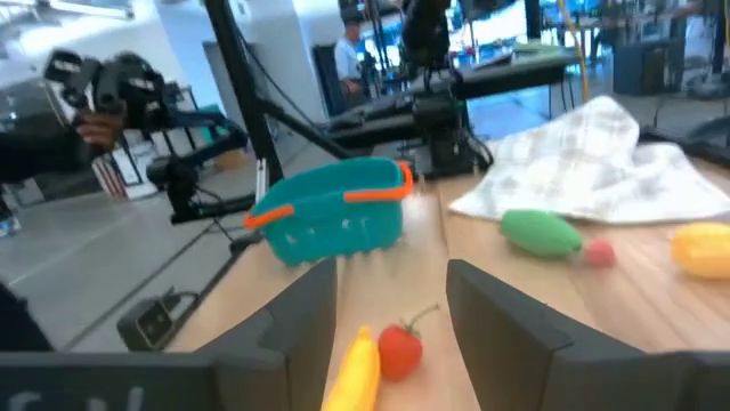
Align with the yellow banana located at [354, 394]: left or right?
left

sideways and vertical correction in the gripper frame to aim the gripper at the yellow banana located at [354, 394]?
left 2 centimeters / down 16 centimeters

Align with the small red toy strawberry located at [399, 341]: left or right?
right

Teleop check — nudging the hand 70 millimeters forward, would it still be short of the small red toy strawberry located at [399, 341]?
yep

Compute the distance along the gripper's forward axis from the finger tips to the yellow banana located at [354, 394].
10 centimeters

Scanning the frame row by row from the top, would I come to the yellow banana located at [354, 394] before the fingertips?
nope

